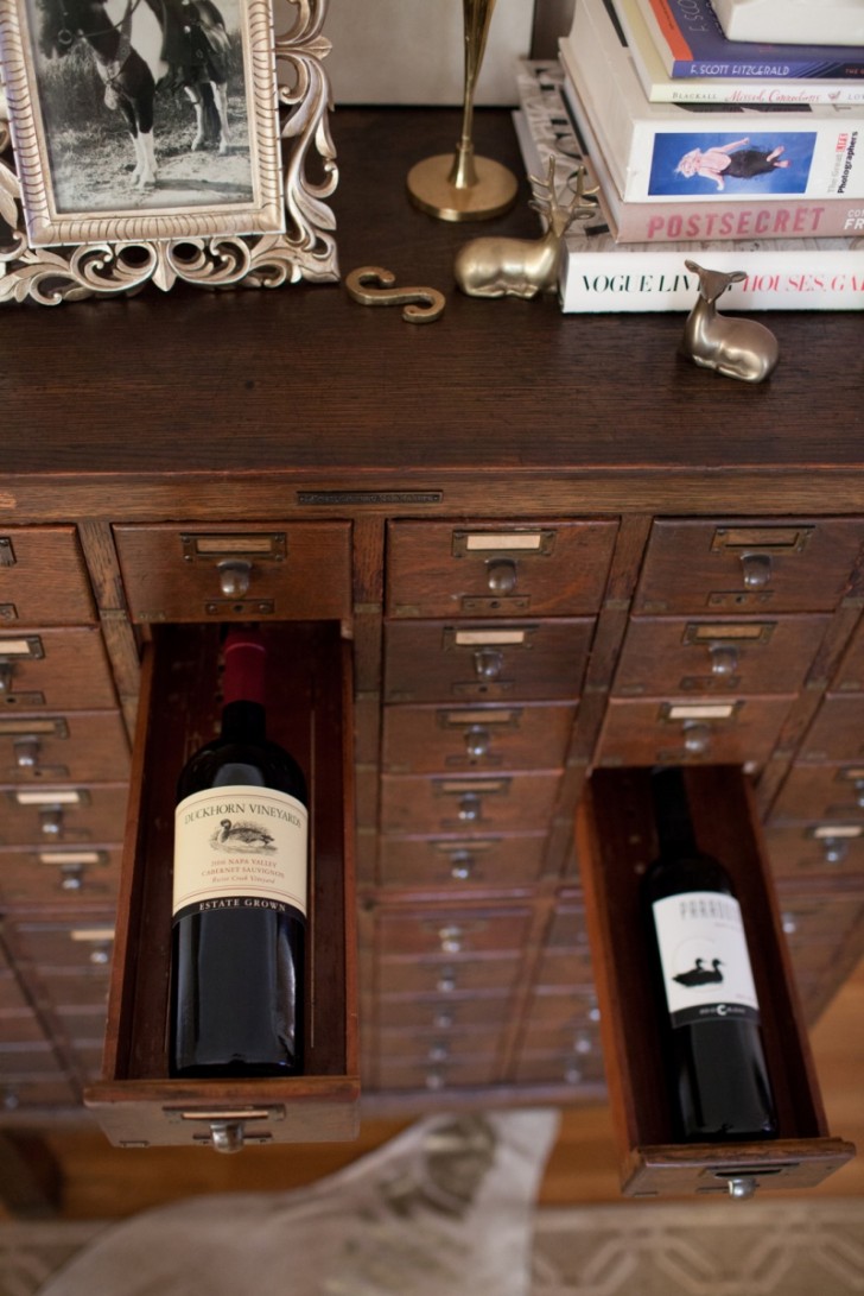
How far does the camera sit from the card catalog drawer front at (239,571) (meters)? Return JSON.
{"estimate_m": 1.087}

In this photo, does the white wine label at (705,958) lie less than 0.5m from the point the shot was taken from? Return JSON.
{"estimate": false}

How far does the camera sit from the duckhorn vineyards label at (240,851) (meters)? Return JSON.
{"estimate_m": 1.020}

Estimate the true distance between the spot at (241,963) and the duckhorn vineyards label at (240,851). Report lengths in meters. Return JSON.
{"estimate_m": 0.066}

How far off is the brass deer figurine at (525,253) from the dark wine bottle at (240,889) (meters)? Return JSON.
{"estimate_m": 0.450}

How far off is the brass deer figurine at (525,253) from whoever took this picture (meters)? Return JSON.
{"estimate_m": 1.126}

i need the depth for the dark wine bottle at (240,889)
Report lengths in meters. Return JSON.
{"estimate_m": 1.014}

